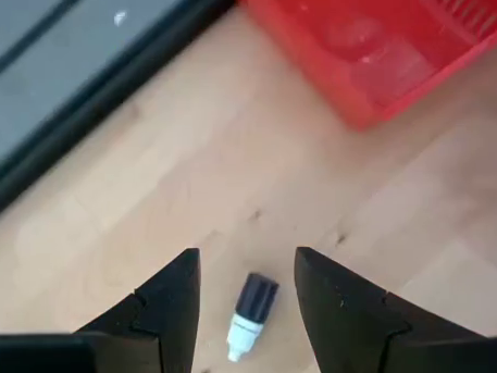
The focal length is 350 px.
relative position of the tiny dark bottle near (250, 314) wrt fingertips in gripper coords
Options: 10 millimetres to the right / 66 millimetres up / 57 millimetres forward | 10 millimetres to the right / 66 millimetres down / 57 millimetres forward
10 millimetres to the right / 66 millimetres down / 57 millimetres forward
